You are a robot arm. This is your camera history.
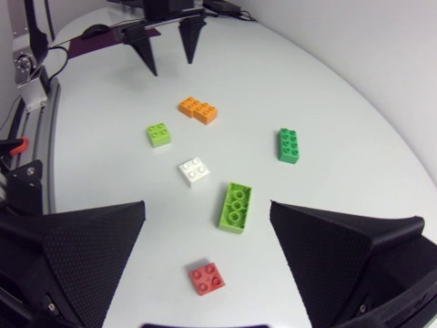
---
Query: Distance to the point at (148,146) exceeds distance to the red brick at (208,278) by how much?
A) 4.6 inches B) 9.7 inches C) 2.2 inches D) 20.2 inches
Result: A)
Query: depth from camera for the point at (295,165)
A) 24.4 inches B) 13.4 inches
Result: B)
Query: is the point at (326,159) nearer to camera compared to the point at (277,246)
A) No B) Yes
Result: A)
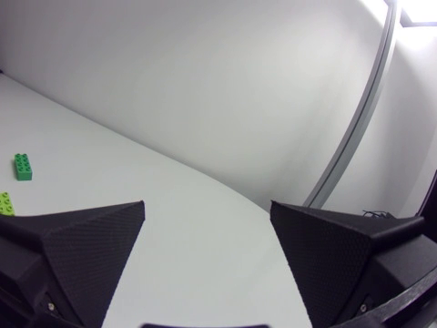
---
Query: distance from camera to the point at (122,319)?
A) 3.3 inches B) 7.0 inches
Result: B)
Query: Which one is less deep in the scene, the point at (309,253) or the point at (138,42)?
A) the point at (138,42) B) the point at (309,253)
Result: B)
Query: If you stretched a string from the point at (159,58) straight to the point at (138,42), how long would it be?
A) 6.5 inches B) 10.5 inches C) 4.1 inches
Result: C)
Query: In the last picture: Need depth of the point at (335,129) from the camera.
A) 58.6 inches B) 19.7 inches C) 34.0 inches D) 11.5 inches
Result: C)
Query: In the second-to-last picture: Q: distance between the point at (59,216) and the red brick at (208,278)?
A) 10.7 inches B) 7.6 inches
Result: B)
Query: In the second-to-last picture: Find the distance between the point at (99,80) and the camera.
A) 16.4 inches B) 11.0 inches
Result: A)
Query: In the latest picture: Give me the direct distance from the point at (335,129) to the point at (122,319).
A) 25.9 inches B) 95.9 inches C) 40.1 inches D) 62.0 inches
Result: C)
